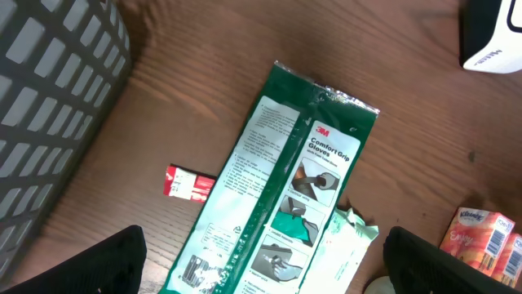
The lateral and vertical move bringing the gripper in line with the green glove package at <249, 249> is 0.6 in to the left and 6.0 in down.
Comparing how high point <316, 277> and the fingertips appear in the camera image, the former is lower.
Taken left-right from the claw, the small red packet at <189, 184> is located 3.3 in to the left.
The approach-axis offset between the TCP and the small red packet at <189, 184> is 7.2 in.
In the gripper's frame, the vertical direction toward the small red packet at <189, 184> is down.
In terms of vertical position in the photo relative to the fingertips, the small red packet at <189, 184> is further up.
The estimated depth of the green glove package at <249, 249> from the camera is 11.2 in.
